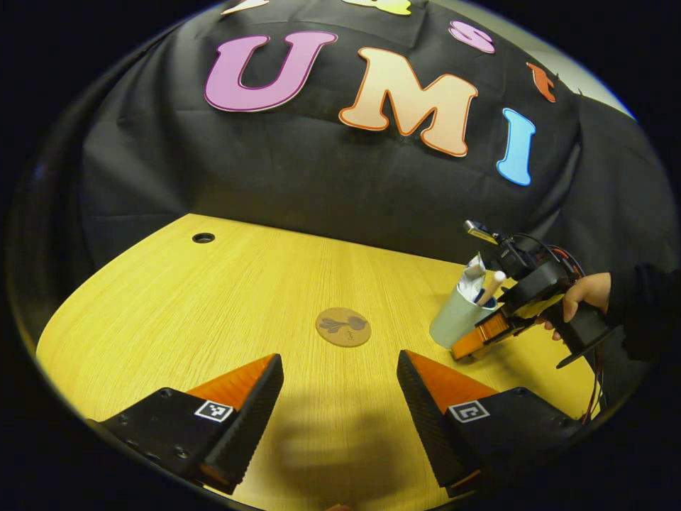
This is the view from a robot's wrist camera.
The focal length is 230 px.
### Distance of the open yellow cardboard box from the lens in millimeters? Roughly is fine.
not in the image

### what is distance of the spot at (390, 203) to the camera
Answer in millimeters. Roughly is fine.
582 mm

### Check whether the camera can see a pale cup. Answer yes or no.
yes

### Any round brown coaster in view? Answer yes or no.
yes

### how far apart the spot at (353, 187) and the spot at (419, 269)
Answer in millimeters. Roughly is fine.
306 mm

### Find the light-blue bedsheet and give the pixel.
no light-blue bedsheet visible

